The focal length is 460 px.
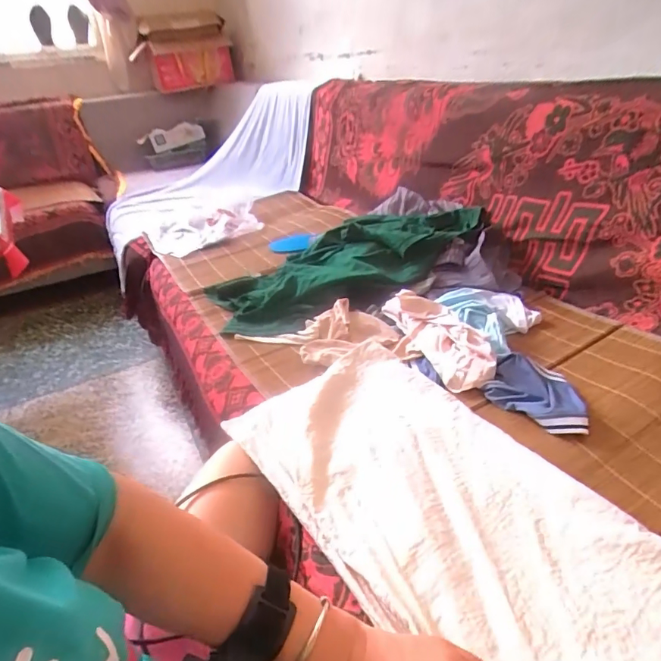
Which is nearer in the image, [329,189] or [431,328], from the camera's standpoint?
[431,328]

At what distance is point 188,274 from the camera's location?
3.888 ft

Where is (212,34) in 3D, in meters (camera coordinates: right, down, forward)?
(-0.529, -1.328, 2.044)

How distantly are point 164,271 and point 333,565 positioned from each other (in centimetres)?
95.8

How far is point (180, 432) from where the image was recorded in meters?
1.298

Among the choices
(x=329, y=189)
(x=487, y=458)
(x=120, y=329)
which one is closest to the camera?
(x=487, y=458)

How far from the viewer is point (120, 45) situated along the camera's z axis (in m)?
2.357

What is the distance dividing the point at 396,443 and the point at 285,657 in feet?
1.028

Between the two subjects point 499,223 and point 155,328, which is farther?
point 155,328

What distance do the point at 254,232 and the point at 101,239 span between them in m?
0.966

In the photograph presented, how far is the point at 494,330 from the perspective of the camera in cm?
76.5

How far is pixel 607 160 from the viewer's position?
755 mm

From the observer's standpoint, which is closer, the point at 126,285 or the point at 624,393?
the point at 624,393

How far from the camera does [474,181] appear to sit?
101.4 centimetres

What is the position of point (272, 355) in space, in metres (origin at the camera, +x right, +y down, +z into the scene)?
(-0.107, 0.047, 0.838)

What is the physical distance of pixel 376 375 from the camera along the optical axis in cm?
73.1

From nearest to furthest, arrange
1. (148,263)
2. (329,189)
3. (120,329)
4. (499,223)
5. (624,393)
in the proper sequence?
(624,393), (499,223), (148,263), (329,189), (120,329)

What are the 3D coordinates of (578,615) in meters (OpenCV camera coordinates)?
(0.225, 0.259, 0.414)

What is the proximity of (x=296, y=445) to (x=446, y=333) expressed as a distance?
12.71 inches

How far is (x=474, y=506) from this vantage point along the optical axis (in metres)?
0.516

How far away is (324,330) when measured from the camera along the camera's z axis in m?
0.850

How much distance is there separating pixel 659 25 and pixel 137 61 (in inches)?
91.12

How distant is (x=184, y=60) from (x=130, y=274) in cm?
138.8
